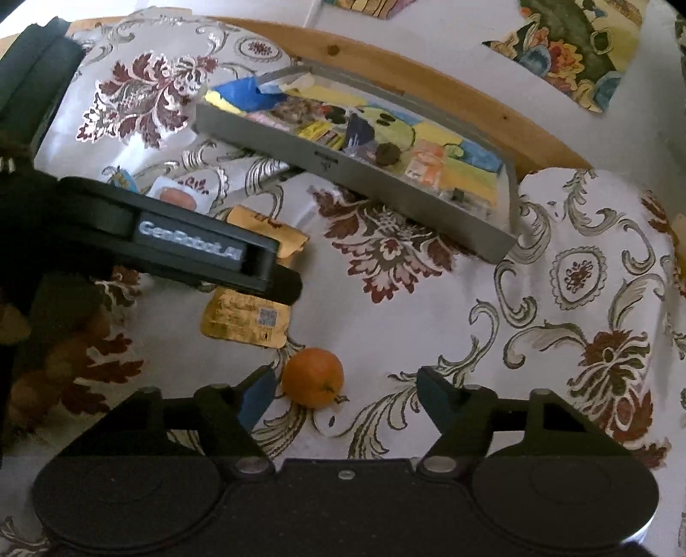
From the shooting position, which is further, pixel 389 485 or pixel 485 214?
pixel 485 214

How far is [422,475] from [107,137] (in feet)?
1.274

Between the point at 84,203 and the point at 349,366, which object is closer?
the point at 84,203

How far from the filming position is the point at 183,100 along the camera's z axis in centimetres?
29.2

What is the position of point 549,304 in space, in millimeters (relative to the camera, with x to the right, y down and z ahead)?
(177, 8, 241)

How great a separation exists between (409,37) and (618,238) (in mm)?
446

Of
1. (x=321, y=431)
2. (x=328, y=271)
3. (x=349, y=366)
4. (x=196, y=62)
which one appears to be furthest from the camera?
(x=196, y=62)

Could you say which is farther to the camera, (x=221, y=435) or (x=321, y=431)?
(x=321, y=431)

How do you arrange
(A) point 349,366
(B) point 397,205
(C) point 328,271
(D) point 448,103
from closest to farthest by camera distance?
(A) point 349,366 < (C) point 328,271 < (B) point 397,205 < (D) point 448,103

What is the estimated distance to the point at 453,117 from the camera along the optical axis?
40.7 cm

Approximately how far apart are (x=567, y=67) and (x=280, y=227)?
0.536 meters

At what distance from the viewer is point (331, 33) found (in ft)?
1.277

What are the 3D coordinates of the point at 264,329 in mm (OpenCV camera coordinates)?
(-56, 23, 213)

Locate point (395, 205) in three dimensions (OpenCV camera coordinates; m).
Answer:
(0.042, -0.079, 0.272)

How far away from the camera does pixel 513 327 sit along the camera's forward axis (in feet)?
0.795

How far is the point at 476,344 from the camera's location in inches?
9.23

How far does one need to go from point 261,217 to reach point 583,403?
264 millimetres

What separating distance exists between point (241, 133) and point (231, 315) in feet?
0.630

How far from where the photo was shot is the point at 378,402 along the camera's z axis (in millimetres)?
198

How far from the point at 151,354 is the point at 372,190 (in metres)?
0.218

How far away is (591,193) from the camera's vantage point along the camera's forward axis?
283mm

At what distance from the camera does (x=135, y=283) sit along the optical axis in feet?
0.662

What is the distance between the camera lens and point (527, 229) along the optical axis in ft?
0.958
